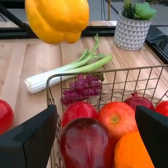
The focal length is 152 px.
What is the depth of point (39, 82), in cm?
40.7
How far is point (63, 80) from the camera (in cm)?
46.4
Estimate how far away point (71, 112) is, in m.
0.288
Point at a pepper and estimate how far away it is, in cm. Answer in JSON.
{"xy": [57, 19], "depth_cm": 16.2}
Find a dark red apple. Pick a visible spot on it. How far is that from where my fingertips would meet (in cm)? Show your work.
Where the fingertips would meet: at (99, 110), depth ≈ 10.9 cm
Dark red apple: at (86, 143), depth ≈ 19.3 cm
Forward = object depth - fingertip depth = 19.3 - 10.9 = 8.4 cm
Right of the fingertips ≈ -0.8 cm
Down from the fingertips ≈ 5.6 cm
Distance = √(forward² + right² + down²) = √(8.4² + (-0.8)² + 5.6²) = 10.1 cm
